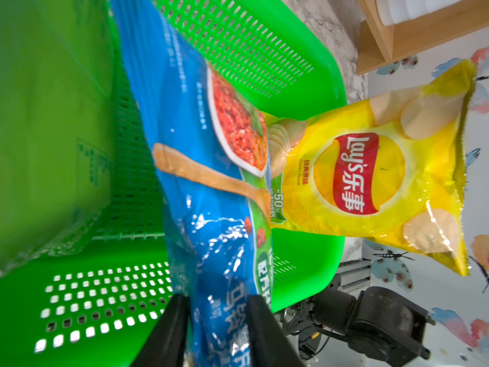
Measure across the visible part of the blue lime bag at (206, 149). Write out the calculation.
True size: about 10.6 cm
Edge pixels: (182, 37), (248, 341)
Size in pixels = sqrt((248 - 182)^2 + (341 - 37)^2) = 311 px
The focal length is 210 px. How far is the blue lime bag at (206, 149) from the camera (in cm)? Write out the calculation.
Depth = focal length * true size / size in pixels = 210 * 10.6 / 311 = 7.2 cm
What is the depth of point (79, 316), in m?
0.123
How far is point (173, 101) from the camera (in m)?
0.066
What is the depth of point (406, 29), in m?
0.463
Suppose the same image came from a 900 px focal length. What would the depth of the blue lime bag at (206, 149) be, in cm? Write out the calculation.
Depth = focal length * true size / size in pixels = 900 * 10.6 / 311 = 30.7 cm
